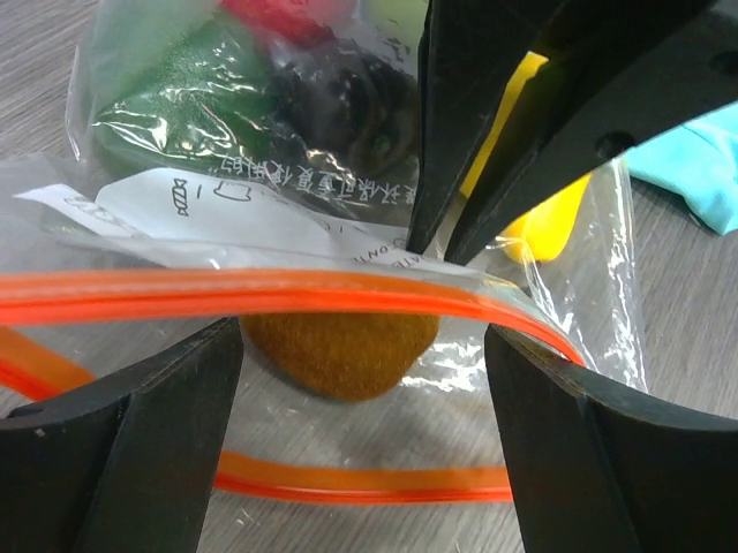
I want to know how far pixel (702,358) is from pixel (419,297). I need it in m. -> 0.210
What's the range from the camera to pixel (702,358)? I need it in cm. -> 22.7
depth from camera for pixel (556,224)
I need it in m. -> 0.191
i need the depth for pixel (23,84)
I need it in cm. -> 19.4
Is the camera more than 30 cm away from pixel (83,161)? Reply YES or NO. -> NO.
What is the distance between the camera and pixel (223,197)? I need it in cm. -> 13.0
